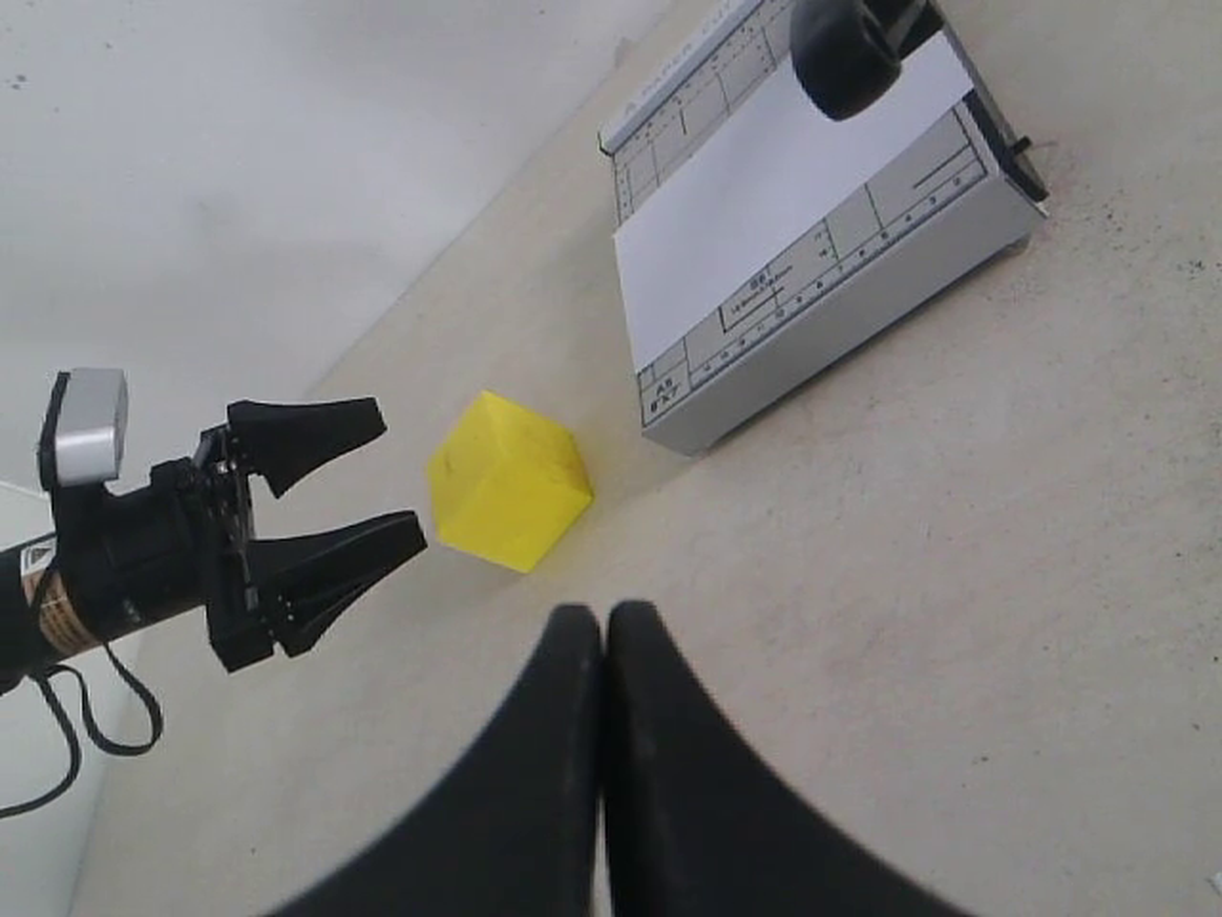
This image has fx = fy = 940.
In the camera view, which way is the white paper located at (x=778, y=167) from the yellow cube located at (x=506, y=472): left or right?
Right
With the white paper located at (x=778, y=167) as the fixed target, is the yellow cube located at (x=506, y=472) moved down or up in the image?
Up
Does the yellow cube located at (x=506, y=472) come in wider than 20 centimeters? Reply YES or NO.
NO
